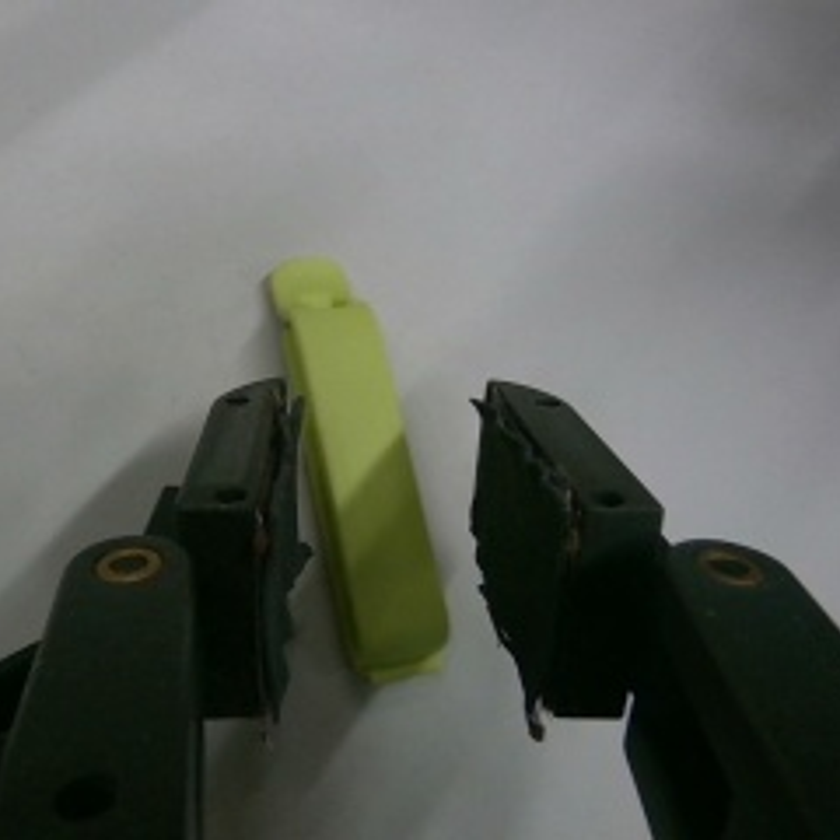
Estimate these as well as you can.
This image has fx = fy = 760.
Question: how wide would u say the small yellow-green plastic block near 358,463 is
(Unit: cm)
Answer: 1.4 centimetres

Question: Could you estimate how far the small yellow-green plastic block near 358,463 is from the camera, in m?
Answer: 0.107 metres

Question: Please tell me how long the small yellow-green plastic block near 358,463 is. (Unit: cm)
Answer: 6.7 centimetres

